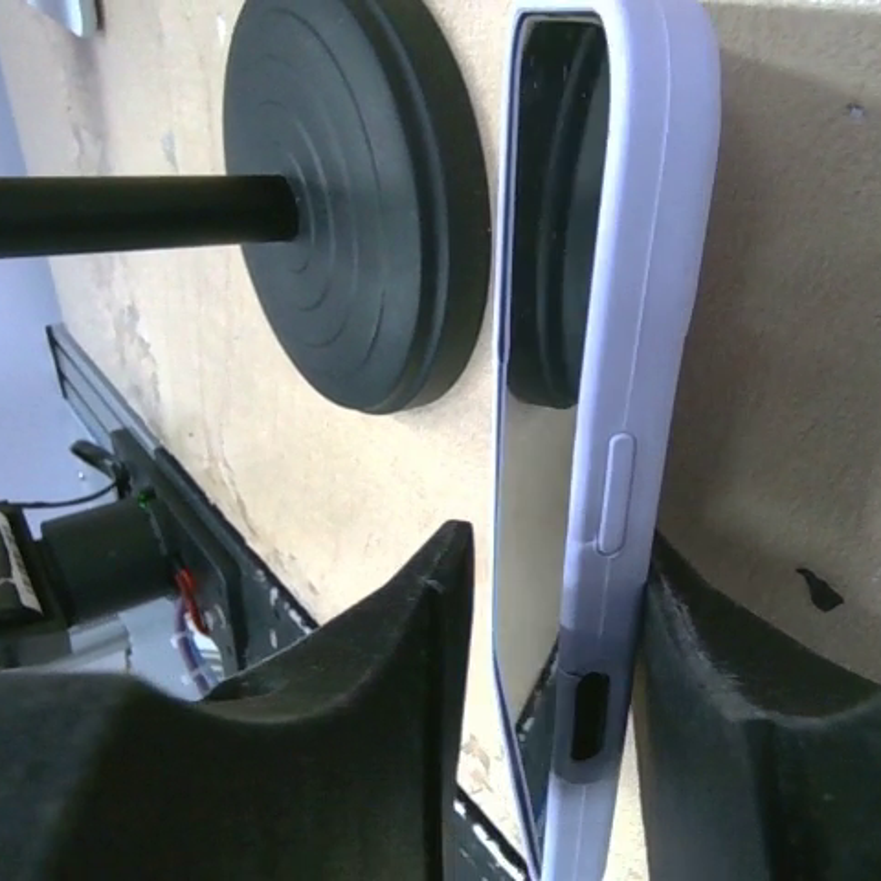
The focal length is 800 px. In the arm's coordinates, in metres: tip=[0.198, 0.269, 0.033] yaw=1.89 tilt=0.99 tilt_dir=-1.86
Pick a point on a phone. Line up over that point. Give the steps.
Phone: at (613, 59)
Where the gripper would land: (635, 501)
Gap right in the picture ≈ 0.036 m (as if seen from straight overhead; perspective puts the point's pixel left of the landing spot)
Gap up in the picture ≈ 0.078 m
Picture right, in the arm's axes = (cos(yaw), sin(yaw)) = (cos(1.89), sin(1.89)) = (-0.314, 0.949)
Picture up, in the arm's axes = (-sin(yaw), cos(yaw)) = (-0.949, -0.314)
Move = gap right · picture right + gap up · picture up = 0.036 · (-0.314, 0.949) + 0.078 · (-0.949, -0.314) = (-0.085, 0.010) m
Goal = tip + move = (0.198, 0.269) + (-0.085, 0.010) = (0.113, 0.279) m
Length of the move = √((-0.085)² + 0.010²) = 0.086 m
Lined up already (within 0.02 m)? 0.086 ≥ 0.02, so no
